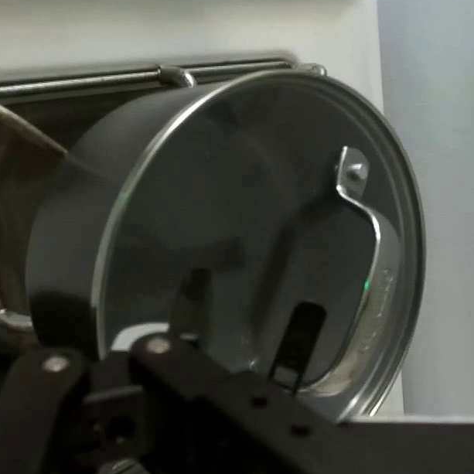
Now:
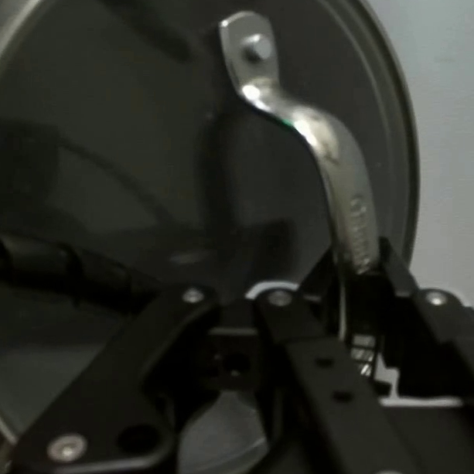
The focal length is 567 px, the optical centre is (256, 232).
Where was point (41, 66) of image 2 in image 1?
[169, 187]
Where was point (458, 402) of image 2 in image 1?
on the gripper
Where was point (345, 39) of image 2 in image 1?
[375, 146]
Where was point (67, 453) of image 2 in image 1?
on the gripper
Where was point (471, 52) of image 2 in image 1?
out of view
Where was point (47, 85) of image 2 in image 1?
[171, 198]
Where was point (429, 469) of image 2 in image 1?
on the gripper
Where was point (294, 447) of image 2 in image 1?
on the gripper
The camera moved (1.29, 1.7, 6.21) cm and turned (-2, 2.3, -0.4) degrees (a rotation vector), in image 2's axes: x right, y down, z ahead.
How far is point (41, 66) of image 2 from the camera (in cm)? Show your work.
Match in image 1: (169, 187)
Lens distortion: small
With the camera's turn undone = (169, 187) rotated by (2, -2.3, 0.4) degrees = (146, 166)
Disparity in x = 146 − 41 = 105 px
Pixels from centre = 146 − 256 = -110 px
Depth = (focal length × move right − pixels from centre × move ahead) ÷ disparity = (567 × 1.29 − (-110) × 6.21) ÷ 105 = (731.43 − (-683.1)) ÷ 105 = 1414.53 ÷ 105 = 13.5 cm
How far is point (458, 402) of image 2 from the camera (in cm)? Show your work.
Match in image 1: it moves with the camera, so can't triangulate
Depth ≈ 9.5 cm
